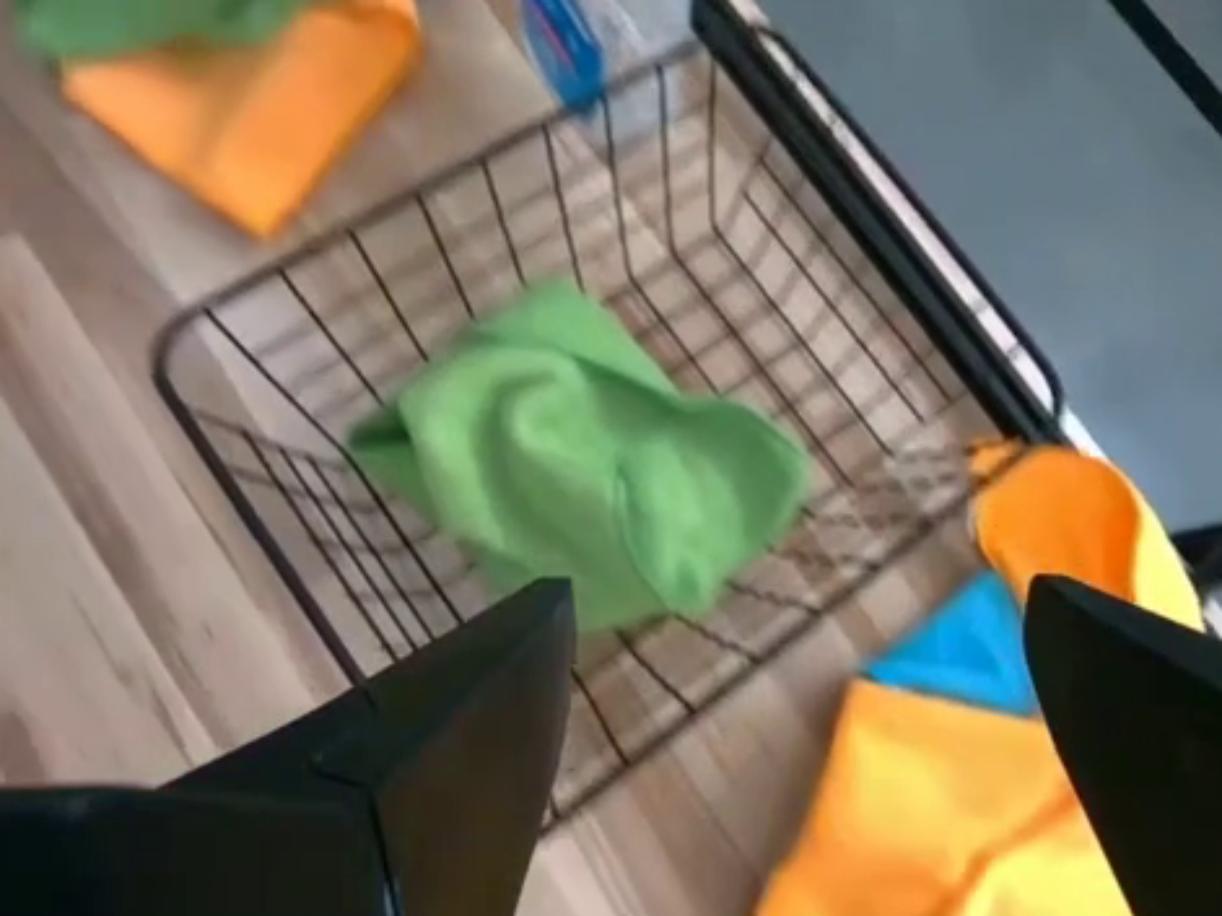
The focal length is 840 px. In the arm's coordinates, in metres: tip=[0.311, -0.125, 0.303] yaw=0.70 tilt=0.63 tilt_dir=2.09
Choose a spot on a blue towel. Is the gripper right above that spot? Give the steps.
Blue towel: pixel (956, 660)
Going straight down, the gripper lands at: (663, 671)
Offset right in the image ≈ 0.141 m
Offset up in the image ≈ 0.006 m
Image right, in the arm's axes = (cos(yaw), sin(yaw)) = (cos(0.70), sin(0.70)) = (0.765, 0.644)
Image up, in the arm's axes = (-sin(yaw), cos(yaw)) = (-0.644, 0.765)
Move = offset right × image right + offset up × image up = 0.141 × (0.765, 0.644) + 0.006 × (-0.644, 0.765) = (0.104, 0.095) m
Goal = tip + move = (0.311, -0.125) + (0.104, 0.095) = (0.415, -0.030) m
Distance to move = √(0.104² + 0.095²) = 0.141 m
Lined up (within 0.02 m)? 0.141 ≥ 0.02, so no
